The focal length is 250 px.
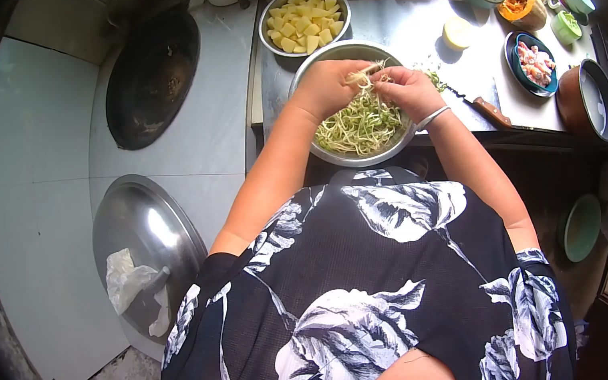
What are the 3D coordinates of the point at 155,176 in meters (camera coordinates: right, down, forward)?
(-0.419, -0.033, 0.602)

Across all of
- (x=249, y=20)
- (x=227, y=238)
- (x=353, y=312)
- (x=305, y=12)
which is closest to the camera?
(x=353, y=312)

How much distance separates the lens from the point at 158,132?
592 millimetres

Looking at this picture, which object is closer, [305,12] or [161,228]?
[305,12]

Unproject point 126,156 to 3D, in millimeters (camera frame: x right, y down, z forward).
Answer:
(-571, -98, 632)

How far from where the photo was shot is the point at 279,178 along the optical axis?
11.79 inches

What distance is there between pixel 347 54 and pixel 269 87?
21.8 centimetres

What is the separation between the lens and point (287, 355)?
5.58 inches

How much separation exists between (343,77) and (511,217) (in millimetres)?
298

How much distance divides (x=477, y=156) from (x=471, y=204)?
9.5 centimetres

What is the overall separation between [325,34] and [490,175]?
440 mm

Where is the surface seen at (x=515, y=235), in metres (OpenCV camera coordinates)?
(0.268, 0.063, 0.226)

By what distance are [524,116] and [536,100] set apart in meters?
0.080

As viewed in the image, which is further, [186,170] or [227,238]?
[186,170]

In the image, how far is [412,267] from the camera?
0.591 feet

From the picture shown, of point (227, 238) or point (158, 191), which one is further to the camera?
point (158, 191)

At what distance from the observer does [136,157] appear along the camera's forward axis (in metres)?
0.621

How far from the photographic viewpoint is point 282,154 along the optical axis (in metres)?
0.301

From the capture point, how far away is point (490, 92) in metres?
0.437

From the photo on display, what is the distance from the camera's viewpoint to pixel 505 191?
0.250 meters

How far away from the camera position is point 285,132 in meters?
0.302

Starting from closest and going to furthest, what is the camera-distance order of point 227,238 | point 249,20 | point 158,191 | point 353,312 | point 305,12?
point 353,312, point 227,238, point 305,12, point 249,20, point 158,191

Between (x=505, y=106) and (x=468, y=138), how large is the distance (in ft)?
1.107
